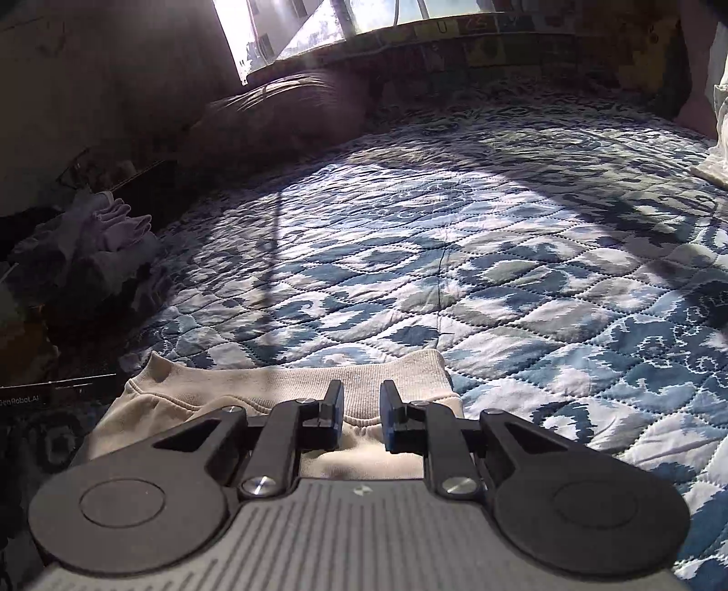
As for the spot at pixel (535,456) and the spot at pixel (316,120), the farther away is the spot at pixel (316,120).
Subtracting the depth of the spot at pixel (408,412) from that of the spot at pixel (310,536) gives -52 millimeters.
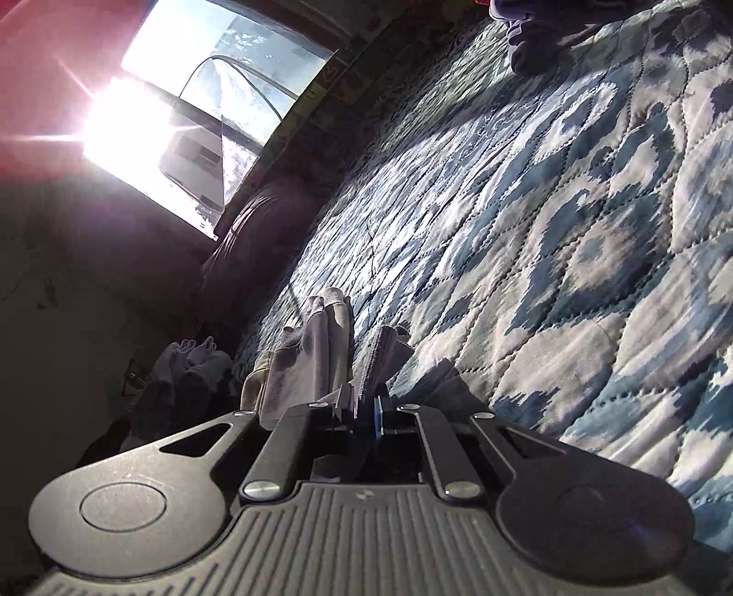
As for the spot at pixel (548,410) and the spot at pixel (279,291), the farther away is the spot at pixel (279,291).
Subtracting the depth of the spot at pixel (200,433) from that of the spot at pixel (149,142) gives 1526 millimeters.
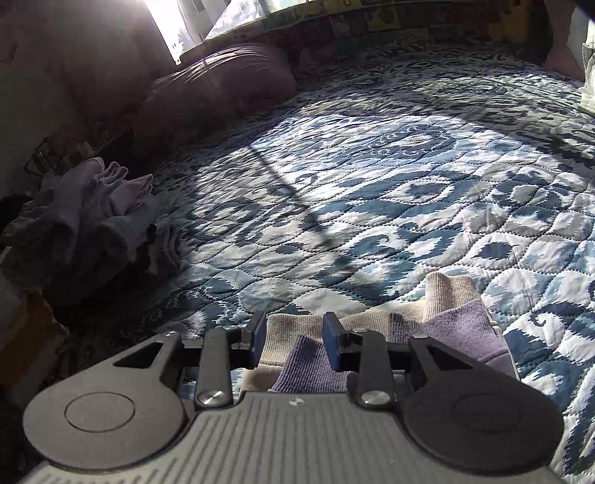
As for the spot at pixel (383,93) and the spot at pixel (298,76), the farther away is the spot at pixel (298,76).
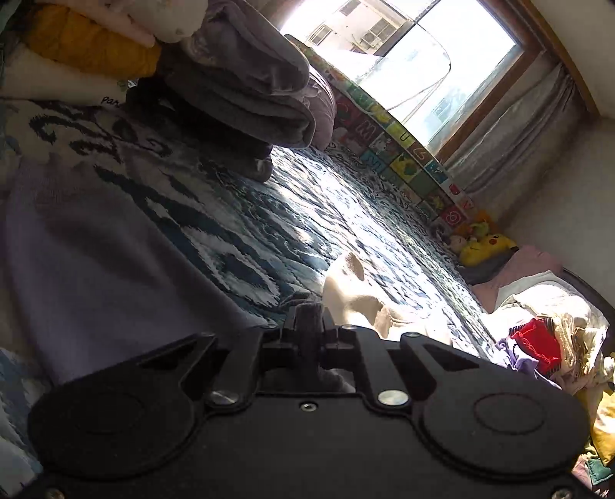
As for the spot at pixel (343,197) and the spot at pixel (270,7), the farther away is the spot at pixel (270,7).
